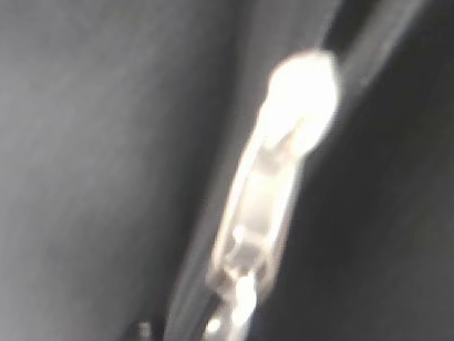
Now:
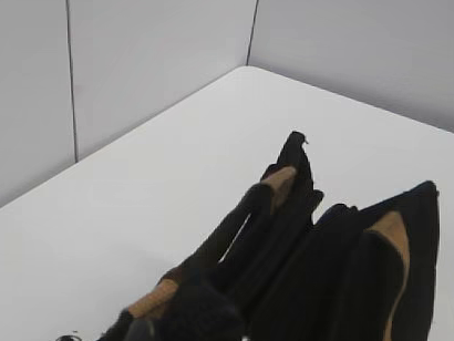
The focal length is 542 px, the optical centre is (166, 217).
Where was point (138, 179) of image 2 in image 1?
out of view
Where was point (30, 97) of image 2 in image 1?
out of view
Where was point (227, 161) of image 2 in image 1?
out of view
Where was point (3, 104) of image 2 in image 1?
out of view
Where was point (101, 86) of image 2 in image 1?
out of view
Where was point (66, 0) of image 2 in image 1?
out of view
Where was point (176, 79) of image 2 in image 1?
out of view
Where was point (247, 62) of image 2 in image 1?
out of view
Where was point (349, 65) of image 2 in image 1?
out of view
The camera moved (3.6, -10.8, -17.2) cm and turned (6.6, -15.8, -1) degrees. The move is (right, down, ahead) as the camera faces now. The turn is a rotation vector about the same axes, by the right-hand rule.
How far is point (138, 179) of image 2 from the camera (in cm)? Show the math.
Match in image 1: out of view, so can't triangulate
Estimated depth ≈ 57.2 cm
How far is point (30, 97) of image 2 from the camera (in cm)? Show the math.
Match in image 1: out of view, so can't triangulate
Estimated depth ≈ 51.9 cm
